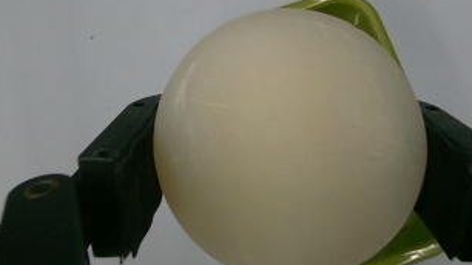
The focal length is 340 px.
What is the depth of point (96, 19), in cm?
20.9
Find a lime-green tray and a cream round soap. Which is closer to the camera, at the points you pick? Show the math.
Lime-green tray: pixel (414, 247), depth ~ 14.2 cm
Cream round soap: pixel (290, 139), depth ~ 7.2 cm
Comparison: 7.2 < 14.2
Answer: cream round soap
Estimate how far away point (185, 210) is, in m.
0.077
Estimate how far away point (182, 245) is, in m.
0.176
